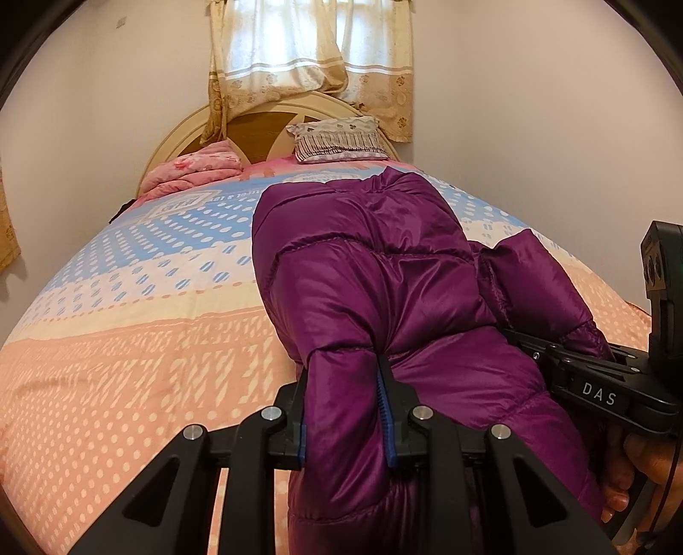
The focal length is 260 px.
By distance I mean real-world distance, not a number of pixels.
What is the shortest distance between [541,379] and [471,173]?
2.07 metres

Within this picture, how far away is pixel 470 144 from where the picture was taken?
1596mm

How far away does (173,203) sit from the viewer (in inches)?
33.49

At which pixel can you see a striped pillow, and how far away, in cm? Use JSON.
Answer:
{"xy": [340, 141], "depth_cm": 137.0}

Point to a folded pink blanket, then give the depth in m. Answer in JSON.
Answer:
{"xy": [192, 171], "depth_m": 1.071}

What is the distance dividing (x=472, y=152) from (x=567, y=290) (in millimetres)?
1999

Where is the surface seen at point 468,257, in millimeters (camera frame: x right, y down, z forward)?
(81, -24, 156)

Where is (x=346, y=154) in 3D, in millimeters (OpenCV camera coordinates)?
(14, -801, 1362)

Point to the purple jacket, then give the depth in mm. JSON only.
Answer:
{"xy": [384, 290], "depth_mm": 124}

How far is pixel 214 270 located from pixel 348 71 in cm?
174.0

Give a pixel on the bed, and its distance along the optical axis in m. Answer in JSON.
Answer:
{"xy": [128, 342], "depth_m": 0.266}

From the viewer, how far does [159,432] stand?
0.17m

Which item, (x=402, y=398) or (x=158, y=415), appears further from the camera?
(x=158, y=415)

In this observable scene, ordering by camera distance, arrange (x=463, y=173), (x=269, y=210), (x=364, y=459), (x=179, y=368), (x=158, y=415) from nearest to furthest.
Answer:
(x=364, y=459)
(x=269, y=210)
(x=158, y=415)
(x=179, y=368)
(x=463, y=173)

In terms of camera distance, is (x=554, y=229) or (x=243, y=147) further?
(x=243, y=147)

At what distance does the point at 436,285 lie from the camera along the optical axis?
0.14 metres

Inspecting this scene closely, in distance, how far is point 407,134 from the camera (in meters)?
1.58

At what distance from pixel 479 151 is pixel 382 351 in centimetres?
202.0

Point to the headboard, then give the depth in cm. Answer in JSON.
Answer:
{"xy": [256, 128], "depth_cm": 138.7}

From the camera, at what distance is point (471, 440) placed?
0.211ft

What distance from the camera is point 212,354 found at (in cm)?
26.2

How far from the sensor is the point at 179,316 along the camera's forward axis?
31.4 centimetres
